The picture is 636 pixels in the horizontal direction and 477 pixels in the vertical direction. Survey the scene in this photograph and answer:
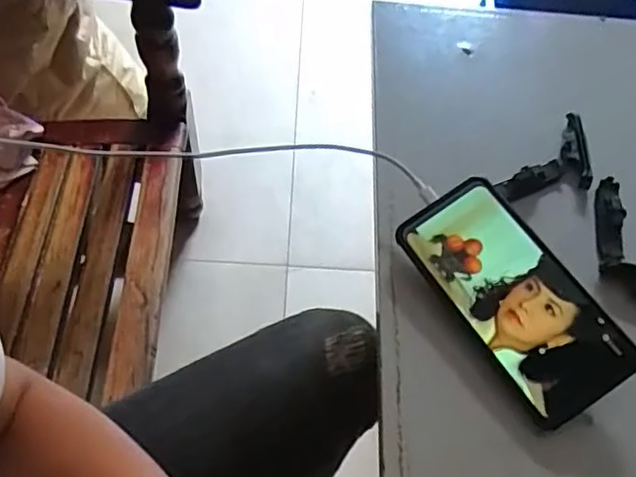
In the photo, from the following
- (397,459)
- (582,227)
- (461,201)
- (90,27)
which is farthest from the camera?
(90,27)

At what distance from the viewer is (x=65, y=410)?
1.119 ft

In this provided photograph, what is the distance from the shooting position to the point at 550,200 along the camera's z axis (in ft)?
1.670

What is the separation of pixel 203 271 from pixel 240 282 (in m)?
0.070

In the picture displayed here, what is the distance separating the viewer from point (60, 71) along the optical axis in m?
1.029

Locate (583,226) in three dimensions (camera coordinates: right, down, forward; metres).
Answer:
(0.215, -0.010, 0.497)

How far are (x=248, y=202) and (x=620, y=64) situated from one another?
2.523ft

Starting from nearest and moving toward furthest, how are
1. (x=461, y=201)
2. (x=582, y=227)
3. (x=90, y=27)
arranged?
(x=461, y=201) → (x=582, y=227) → (x=90, y=27)

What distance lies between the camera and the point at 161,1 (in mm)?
721

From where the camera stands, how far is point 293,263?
3.746 ft

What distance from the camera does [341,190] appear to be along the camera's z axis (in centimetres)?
119.1

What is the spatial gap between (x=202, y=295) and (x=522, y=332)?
0.816 m

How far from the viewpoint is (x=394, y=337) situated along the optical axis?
432 mm

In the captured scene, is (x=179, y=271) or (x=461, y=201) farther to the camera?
(x=179, y=271)

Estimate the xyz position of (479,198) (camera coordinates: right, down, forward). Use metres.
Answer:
(0.118, -0.029, 0.447)

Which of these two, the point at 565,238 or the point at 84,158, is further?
the point at 84,158

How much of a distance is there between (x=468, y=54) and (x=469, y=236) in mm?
242

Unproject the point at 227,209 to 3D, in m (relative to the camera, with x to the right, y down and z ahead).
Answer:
(-0.180, -0.058, 1.221)

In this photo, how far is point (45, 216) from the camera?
0.799 metres

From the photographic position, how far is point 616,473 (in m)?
0.386

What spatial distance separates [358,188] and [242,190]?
9.48 inches

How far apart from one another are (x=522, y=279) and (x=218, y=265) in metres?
0.777

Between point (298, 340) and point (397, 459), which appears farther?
point (298, 340)
